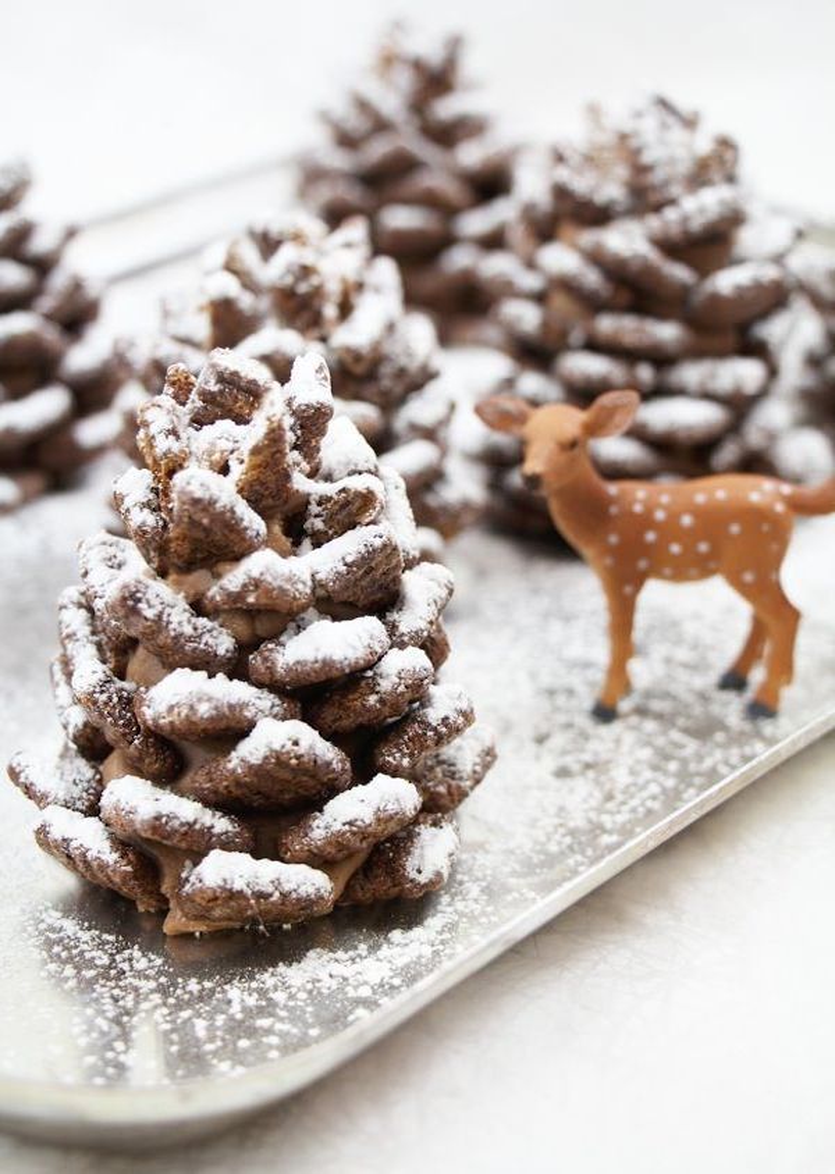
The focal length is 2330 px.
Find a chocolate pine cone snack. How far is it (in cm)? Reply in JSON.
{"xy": [255, 671], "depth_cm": 28.8}
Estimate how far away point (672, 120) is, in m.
0.387
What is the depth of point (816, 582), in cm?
38.2
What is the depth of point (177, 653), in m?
0.286
